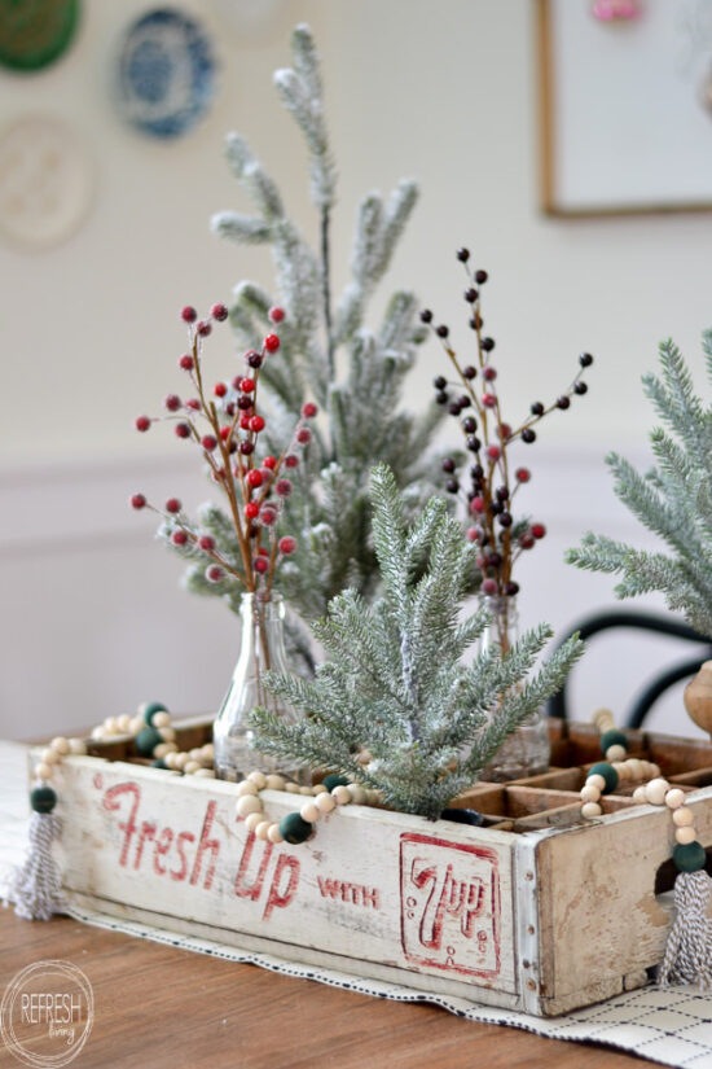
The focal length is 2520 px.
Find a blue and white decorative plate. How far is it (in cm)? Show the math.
Location: (166, 73)
Edges: (162, 136), (168, 8)
Span in the image = √((168 - 162)² + (136 - 8)²) = 128 px
Real span ≈ 18.9 cm
Depth = focal length · real span / span in the image = 2520 · 18.9 / 128 = 372.1 cm
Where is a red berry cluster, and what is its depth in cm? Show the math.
Location: (491, 446)
Edges: (465, 249), (506, 596)
Span in the image = √((506 - 465)² + (596 - 249)²) = 349 px
Real span ≈ 26.4 cm
Depth = focal length · real span / span in the image = 2520 · 26.4 / 349 = 190.6 cm
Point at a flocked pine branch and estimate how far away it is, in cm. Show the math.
Location: (326, 353)
Edges: (300, 26), (352, 586)
Span in the image = √((352 - 300)² + (586 - 26)²) = 562 px
Real span ≈ 47.8 cm
Depth = focal length · real span / span in the image = 2520 · 47.8 / 562 = 214.3 cm
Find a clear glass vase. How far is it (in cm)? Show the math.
Location: (253, 691)
Edges: (240, 779), (272, 594)
Span in the image = √((272 - 240)² + (779 - 594)²) = 188 px
Real span ≈ 13.7 cm
Depth = focal length · real span / span in the image = 2520 · 13.7 / 188 = 183.6 cm
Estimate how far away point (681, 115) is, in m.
3.214
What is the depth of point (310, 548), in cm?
204.9
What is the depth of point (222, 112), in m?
3.805
